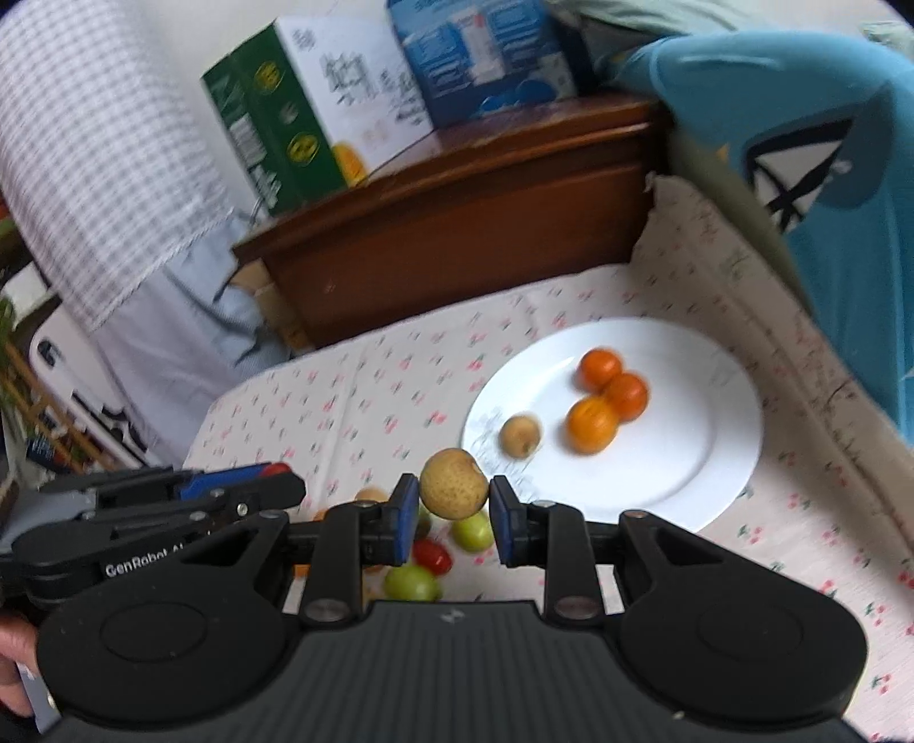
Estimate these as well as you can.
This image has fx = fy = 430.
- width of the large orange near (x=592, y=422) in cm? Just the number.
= 4
